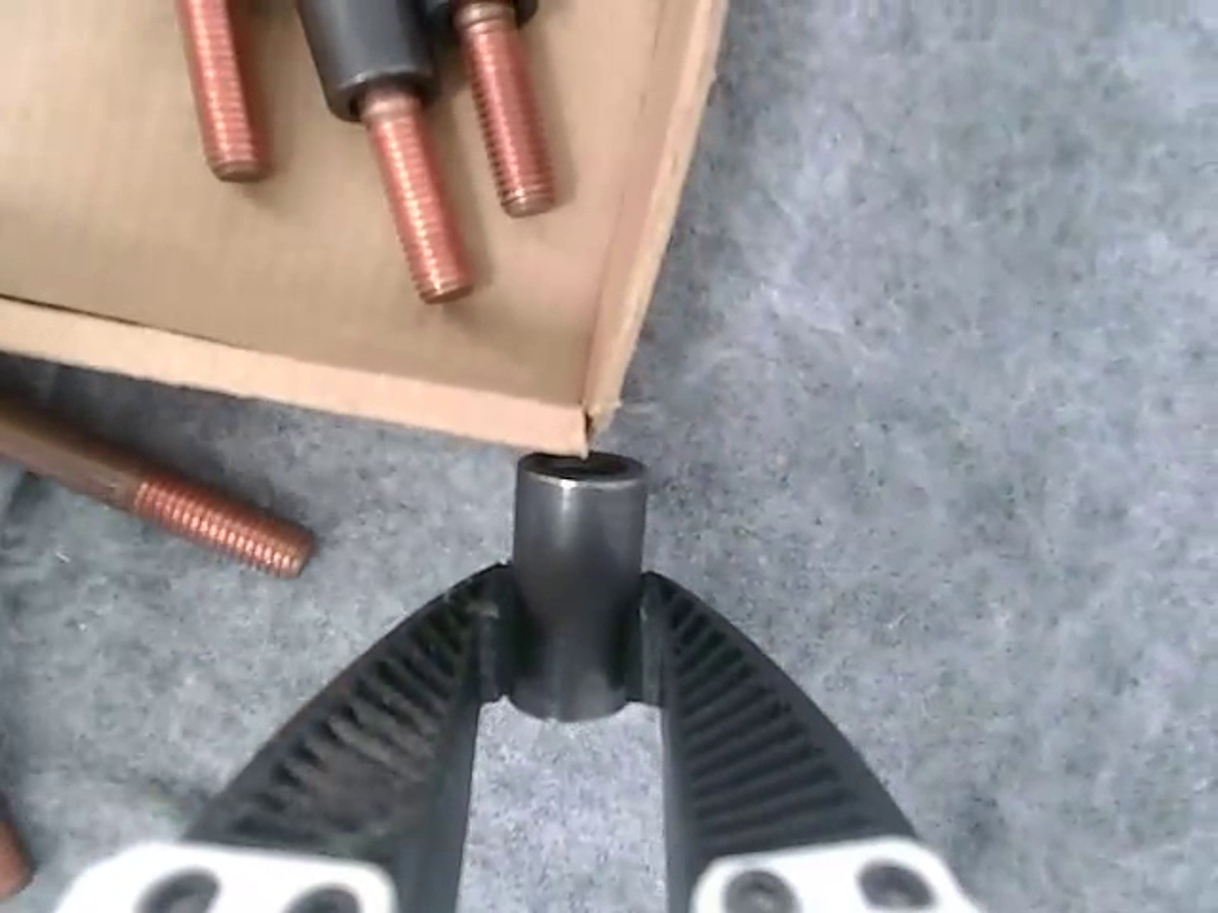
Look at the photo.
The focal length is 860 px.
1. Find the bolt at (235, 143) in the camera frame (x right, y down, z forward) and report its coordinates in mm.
(-59, -49, 141)
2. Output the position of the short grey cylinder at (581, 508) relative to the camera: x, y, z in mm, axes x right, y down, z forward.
(-2, 8, 114)
